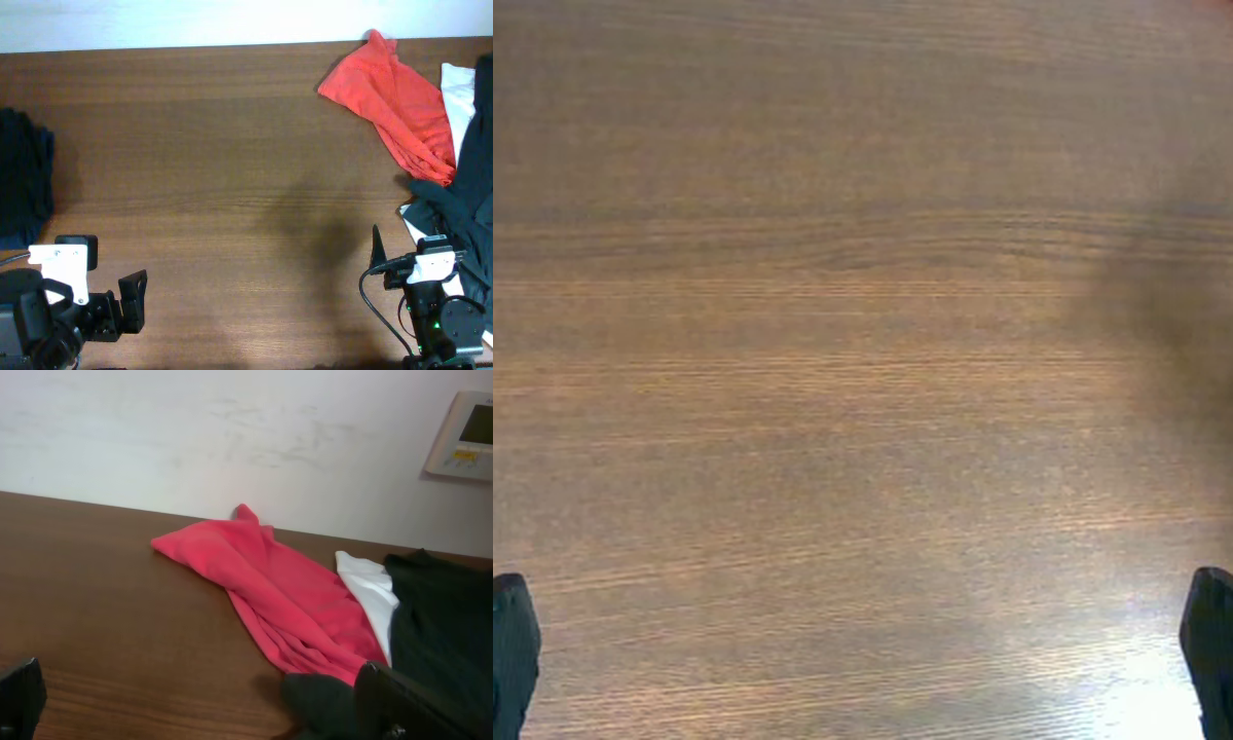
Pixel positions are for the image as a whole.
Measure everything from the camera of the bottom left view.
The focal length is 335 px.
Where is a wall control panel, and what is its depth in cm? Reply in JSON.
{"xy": [482, 433], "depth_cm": 52.7}
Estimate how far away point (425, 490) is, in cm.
59.1
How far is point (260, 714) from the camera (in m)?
0.283
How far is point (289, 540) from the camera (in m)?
0.611
